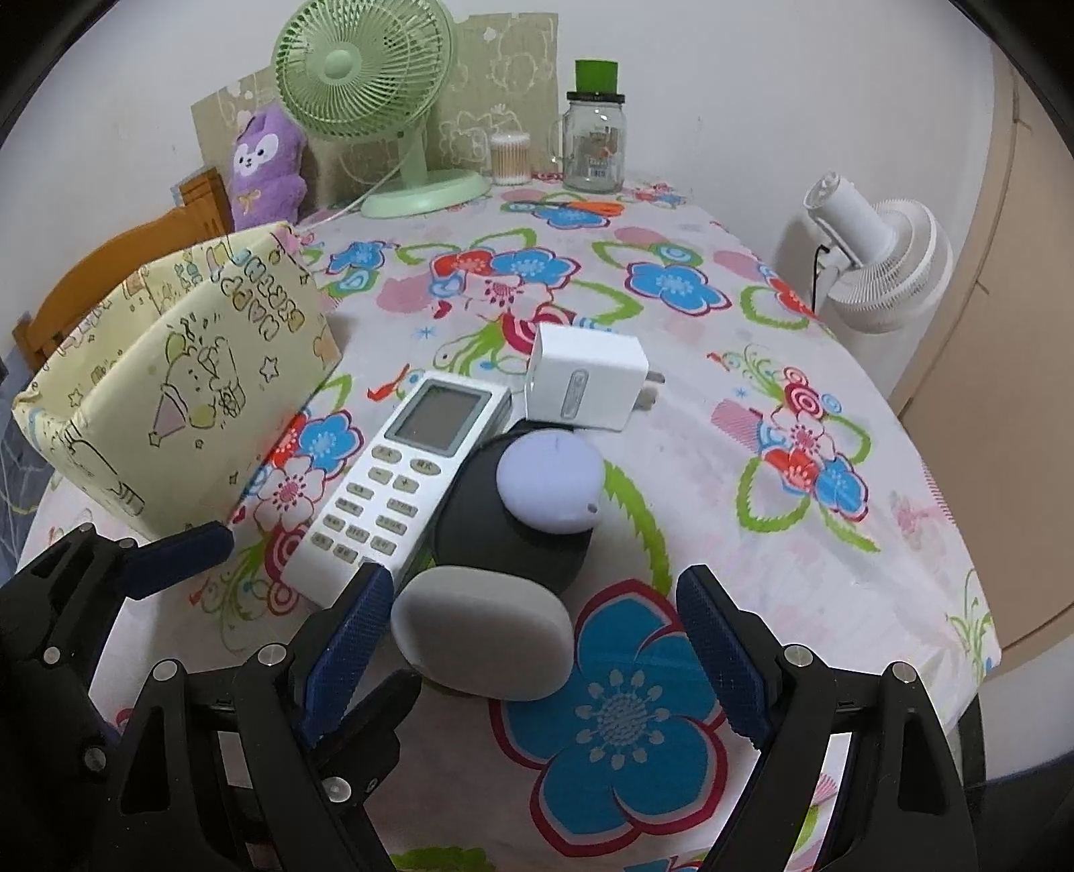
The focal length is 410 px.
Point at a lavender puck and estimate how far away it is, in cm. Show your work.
Location: (551, 480)
Edges: (495, 474), (602, 487)
Apparent size = sqrt((602 - 495)**2 + (487 - 474)**2) = 108 px
Physical size ~ 3.7 cm
Distance from the camera = focal length * physical size / apparent size = 410 * 3.7 / 108 = 14.0 cm
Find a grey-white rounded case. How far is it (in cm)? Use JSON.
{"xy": [484, 634], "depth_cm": 10.1}
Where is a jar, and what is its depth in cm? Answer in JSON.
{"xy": [595, 144], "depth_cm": 38.5}
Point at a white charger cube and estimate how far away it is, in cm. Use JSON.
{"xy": [584, 386], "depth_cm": 16.5}
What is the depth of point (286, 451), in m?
0.186
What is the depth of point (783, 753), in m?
0.044
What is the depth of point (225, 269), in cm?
12.8
